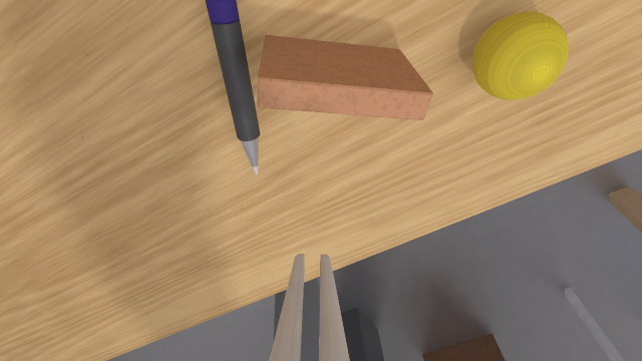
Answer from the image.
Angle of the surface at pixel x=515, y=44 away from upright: 38 degrees
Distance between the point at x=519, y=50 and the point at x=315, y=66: 9 cm
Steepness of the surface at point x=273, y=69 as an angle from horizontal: 90 degrees
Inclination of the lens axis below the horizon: 50 degrees
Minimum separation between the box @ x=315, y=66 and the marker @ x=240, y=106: 1 cm
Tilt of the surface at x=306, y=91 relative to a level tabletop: 0 degrees
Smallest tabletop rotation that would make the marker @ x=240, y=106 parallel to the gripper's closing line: 86 degrees
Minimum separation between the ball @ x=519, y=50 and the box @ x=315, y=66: 4 cm
